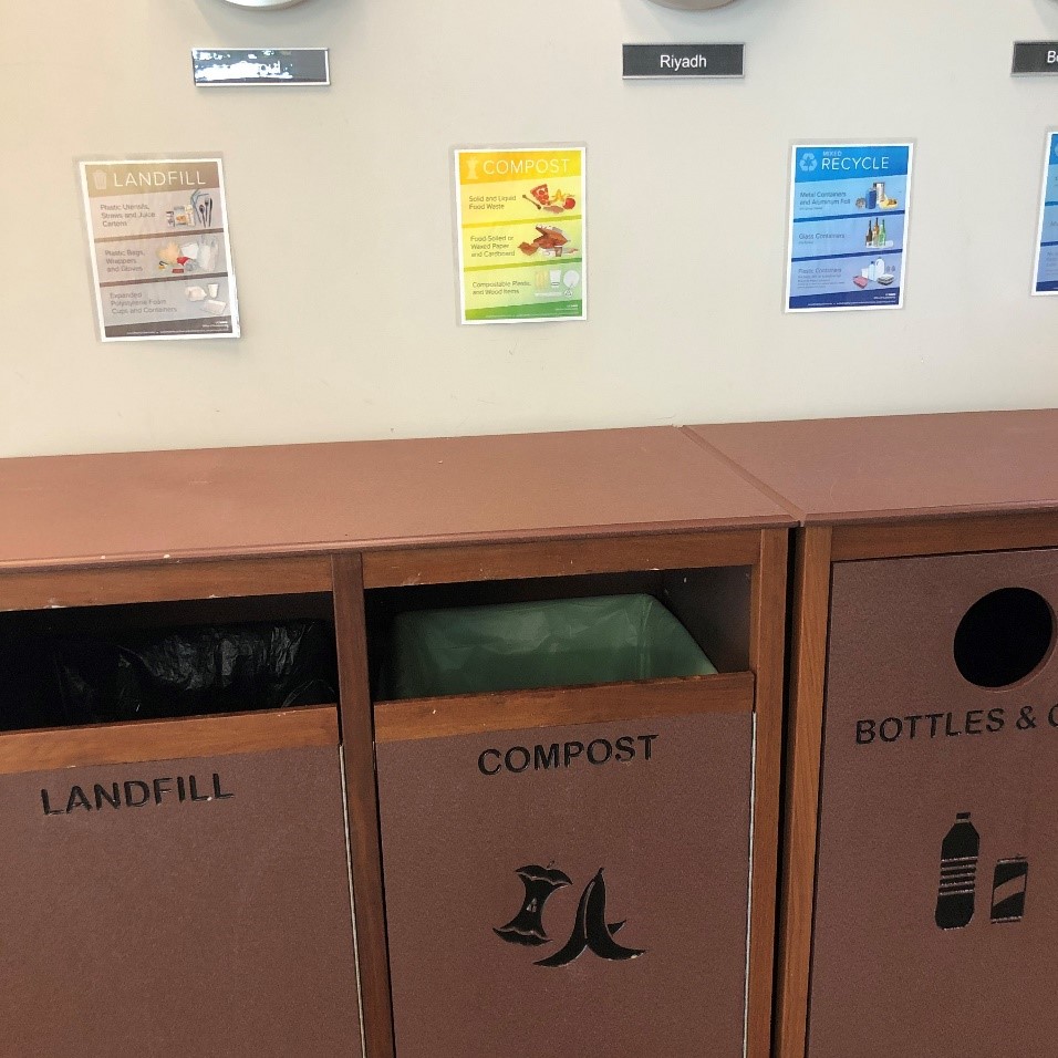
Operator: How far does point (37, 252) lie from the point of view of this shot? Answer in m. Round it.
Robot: 2.3 m
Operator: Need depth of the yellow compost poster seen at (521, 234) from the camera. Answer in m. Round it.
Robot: 2.4 m
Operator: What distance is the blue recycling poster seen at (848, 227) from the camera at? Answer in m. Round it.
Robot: 2.5 m
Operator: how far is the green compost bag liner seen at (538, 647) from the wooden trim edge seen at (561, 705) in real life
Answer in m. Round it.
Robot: 0.5 m
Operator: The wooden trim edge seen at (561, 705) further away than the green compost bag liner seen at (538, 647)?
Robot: nope
